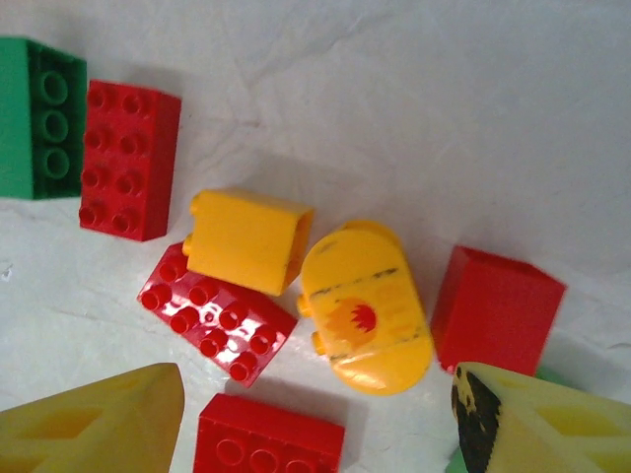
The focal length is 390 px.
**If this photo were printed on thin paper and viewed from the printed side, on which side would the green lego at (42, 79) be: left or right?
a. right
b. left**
b

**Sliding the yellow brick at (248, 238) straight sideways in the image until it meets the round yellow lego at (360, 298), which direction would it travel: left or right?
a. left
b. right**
b

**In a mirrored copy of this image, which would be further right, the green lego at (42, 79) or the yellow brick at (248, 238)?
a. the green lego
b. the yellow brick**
a

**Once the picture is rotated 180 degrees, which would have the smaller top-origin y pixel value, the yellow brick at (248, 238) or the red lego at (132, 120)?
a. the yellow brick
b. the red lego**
a

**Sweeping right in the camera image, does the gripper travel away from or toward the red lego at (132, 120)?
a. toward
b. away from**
b

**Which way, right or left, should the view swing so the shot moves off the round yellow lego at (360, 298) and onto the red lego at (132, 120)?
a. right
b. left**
b

